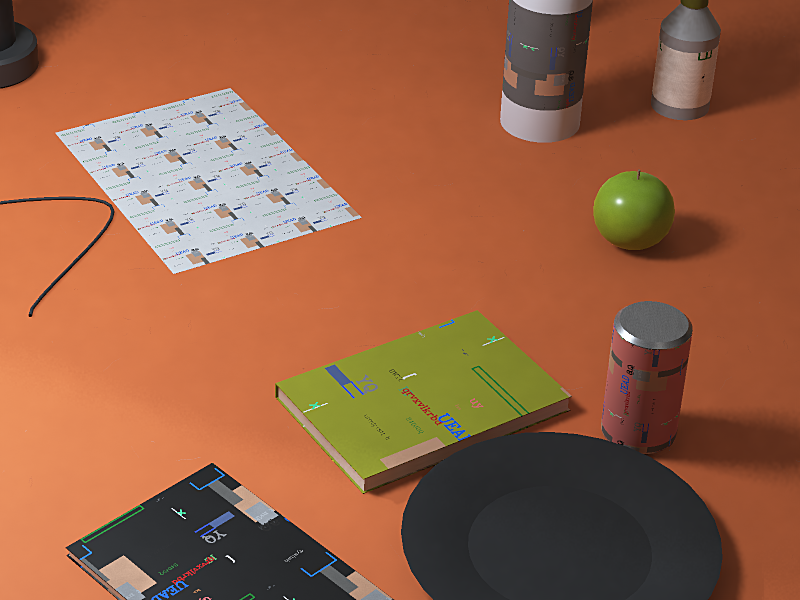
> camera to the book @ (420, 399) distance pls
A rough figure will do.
5 ft
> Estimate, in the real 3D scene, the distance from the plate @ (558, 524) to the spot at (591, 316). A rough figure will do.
1 ft
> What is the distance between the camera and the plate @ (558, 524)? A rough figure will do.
5 ft
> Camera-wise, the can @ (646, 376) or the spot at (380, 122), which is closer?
The can @ (646, 376)
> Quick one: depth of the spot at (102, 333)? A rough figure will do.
6 ft
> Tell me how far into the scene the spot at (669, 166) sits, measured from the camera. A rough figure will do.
7 ft
